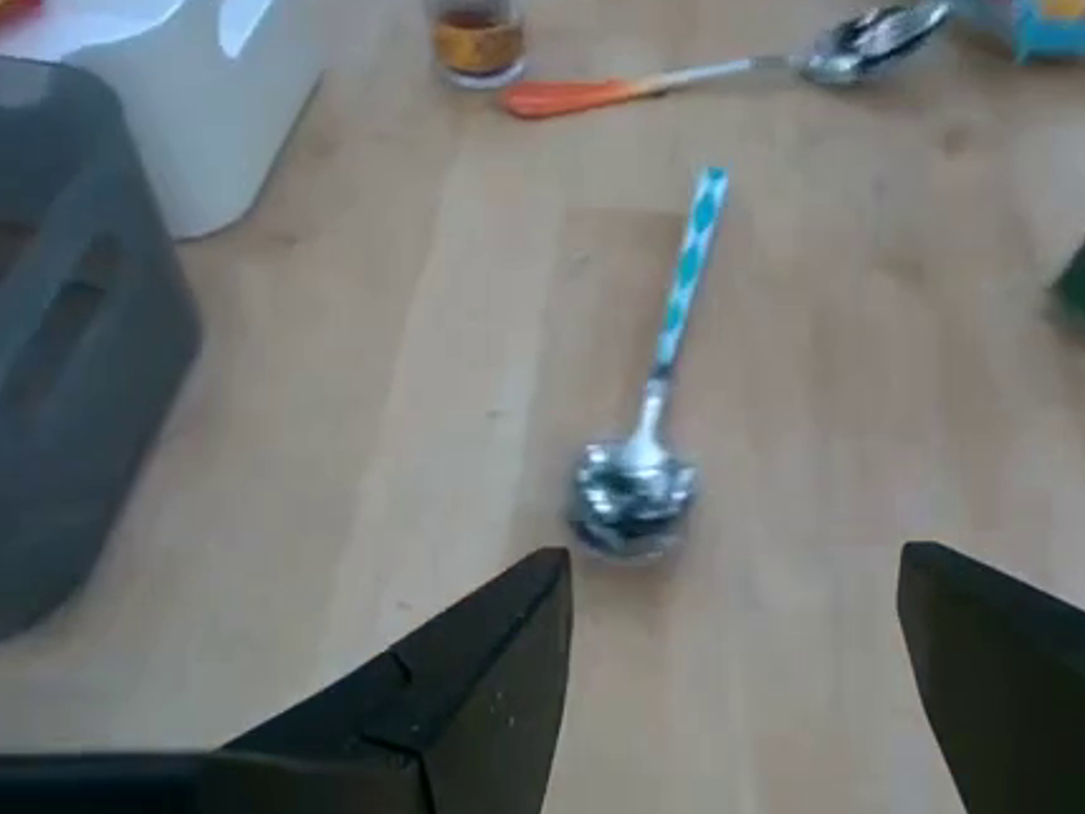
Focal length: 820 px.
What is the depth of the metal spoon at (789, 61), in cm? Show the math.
True size ≈ 18.4 cm
Edge pixels: (525, 115), (934, 32)
Apparent size = √((934 − 525)² + (115 − 32)²) = 417 px
Depth = focal length × true size / apparent size = 820 × 18.4 / 417 = 36.2 cm
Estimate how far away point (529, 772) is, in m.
0.084
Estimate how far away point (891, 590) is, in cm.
24.0
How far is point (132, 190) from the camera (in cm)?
21.6
